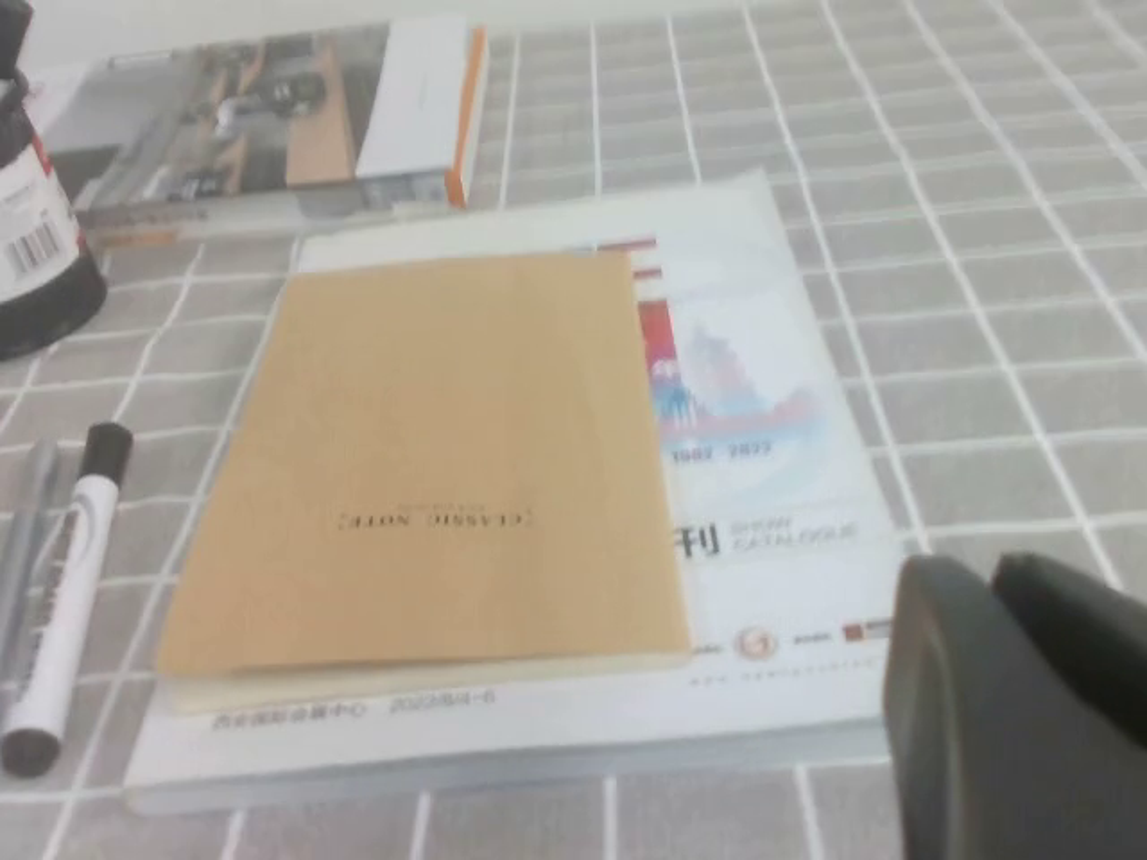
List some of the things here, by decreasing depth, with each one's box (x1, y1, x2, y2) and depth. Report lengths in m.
book with orange edge: [27, 14, 489, 244], 0.568 m
brown notebook: [158, 254, 690, 679], 0.353 m
white magazine: [125, 177, 901, 813], 0.326 m
white marker: [0, 423, 133, 778], 0.296 m

